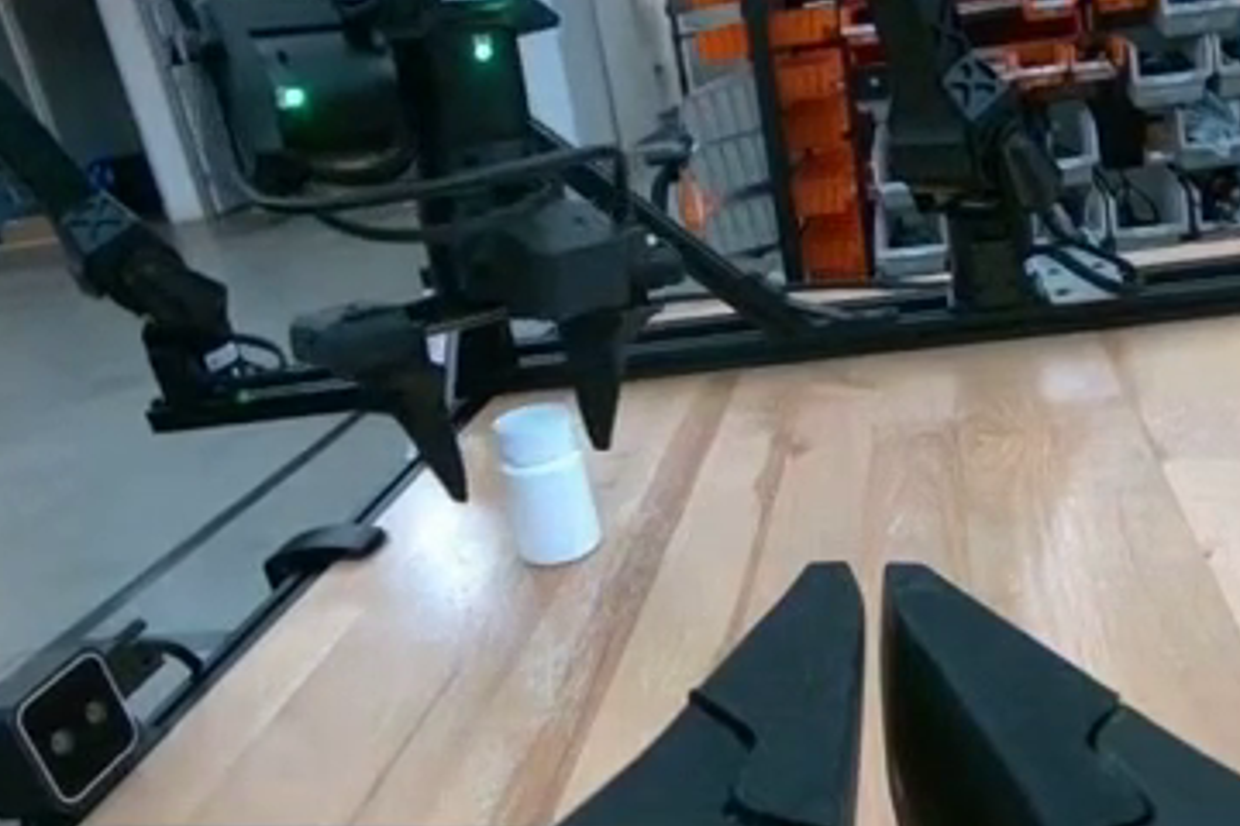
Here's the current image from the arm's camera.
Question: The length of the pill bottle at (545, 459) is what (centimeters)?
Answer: I make the pill bottle at (545, 459) about 7.6 cm.

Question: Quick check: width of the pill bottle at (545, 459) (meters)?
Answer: About 0.039 m across.

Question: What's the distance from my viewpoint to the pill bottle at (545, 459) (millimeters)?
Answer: Depth: 524 mm.

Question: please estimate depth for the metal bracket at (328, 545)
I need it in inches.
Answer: Roughly 23.1 in from the viewpoint.

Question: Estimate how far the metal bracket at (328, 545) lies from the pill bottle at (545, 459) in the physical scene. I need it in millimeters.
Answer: 148 mm or so.

